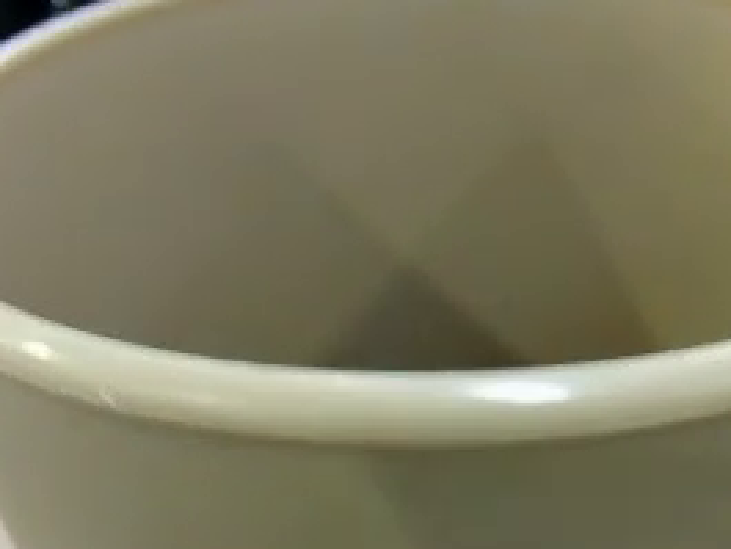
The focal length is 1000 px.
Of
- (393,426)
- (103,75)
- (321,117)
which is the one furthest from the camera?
(321,117)

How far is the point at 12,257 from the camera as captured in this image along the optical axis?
0.081m

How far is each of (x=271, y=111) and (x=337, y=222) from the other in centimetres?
1.6

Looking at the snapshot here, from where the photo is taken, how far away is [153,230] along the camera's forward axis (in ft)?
0.319

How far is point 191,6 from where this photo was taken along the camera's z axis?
94 millimetres

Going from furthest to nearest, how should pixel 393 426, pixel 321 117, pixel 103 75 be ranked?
pixel 321 117
pixel 103 75
pixel 393 426

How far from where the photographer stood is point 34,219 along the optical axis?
3.30 inches

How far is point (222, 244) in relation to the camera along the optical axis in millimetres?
104

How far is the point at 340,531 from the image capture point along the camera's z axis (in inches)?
1.95

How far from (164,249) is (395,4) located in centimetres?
3.7

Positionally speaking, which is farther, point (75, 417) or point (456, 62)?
point (456, 62)

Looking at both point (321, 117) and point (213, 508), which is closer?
point (213, 508)

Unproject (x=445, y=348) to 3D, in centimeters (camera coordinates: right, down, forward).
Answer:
(1.0, 0.9, 12.6)

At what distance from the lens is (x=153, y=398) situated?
0.048 m

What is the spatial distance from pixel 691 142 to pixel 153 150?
0.057 meters

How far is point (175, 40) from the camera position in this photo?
0.093 m

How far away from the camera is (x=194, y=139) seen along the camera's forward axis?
0.099 meters

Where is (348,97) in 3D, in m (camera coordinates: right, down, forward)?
(-0.002, -0.019, 0.109)

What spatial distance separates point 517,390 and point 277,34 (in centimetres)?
6.5

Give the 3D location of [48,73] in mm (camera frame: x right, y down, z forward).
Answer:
(-27, -17, 82)

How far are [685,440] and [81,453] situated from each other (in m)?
0.031

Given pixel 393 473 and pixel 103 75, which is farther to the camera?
pixel 103 75
